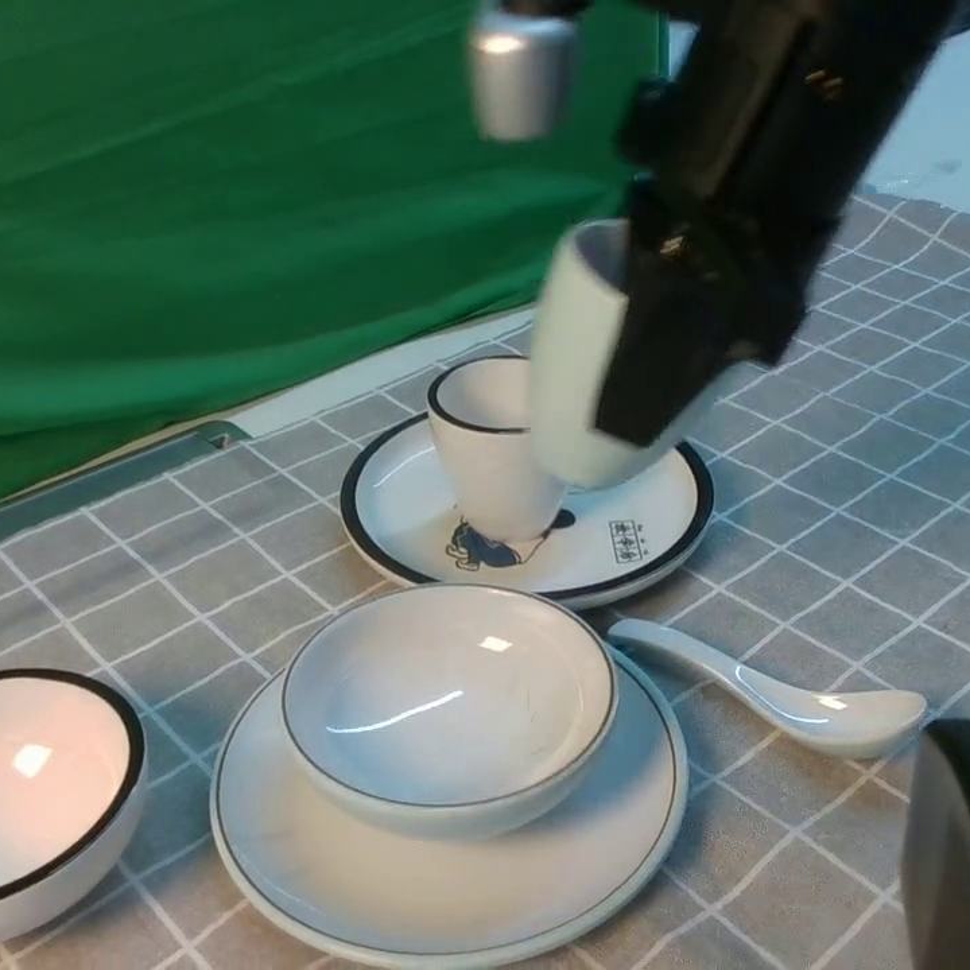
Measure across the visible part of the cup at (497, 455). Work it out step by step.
Real size ≈ 9.2 cm
Edges: (470, 361), (521, 540)
Apparent size = √((521 - 470)² + (540 - 361)²) = 186 px
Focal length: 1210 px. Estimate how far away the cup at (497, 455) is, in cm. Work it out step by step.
Distance = focal length × real size / apparent size = 1210 × 9.2 / 186 = 59.8 cm
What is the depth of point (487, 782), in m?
0.45
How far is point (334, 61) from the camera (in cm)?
69.9
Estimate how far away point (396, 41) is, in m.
0.72
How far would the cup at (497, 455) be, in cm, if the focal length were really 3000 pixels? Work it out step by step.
Distance = focal length × real size / apparent size = 3000 × 9.2 / 186 = 148.4 cm
